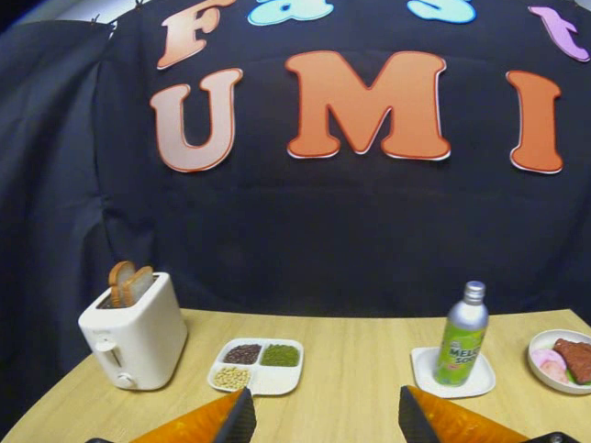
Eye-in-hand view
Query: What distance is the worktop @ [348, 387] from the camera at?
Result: 16.0 in
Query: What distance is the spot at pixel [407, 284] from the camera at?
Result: 27.5 in
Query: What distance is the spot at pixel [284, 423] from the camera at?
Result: 13.0 in
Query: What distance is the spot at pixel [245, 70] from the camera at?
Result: 26.8 in
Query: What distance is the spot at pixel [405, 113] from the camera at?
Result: 23.9 in
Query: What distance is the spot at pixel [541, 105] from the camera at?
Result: 19.5 in
